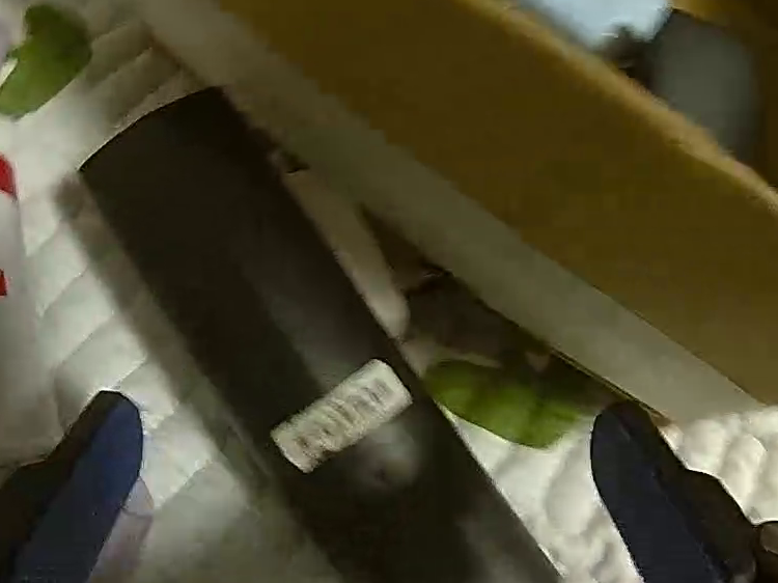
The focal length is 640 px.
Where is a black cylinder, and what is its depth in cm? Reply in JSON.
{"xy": [383, 482], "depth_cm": 12.5}
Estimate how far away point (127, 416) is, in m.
0.10
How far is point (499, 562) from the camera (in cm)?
12.4
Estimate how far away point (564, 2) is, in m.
0.19
